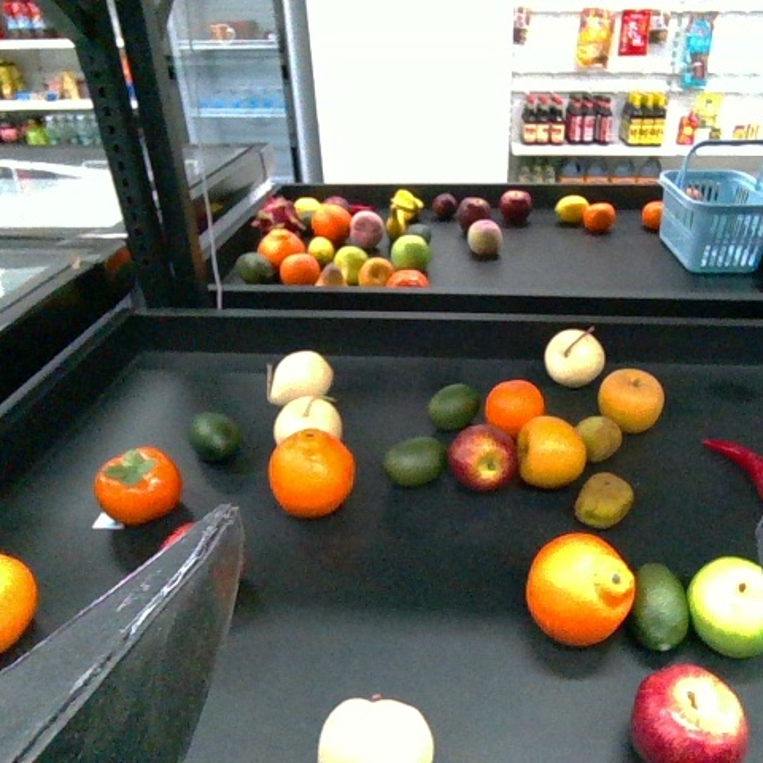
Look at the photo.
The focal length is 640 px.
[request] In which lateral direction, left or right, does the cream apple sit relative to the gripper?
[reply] I'm going with left.
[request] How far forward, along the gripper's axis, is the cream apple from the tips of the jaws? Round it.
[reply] It's 7 inches.
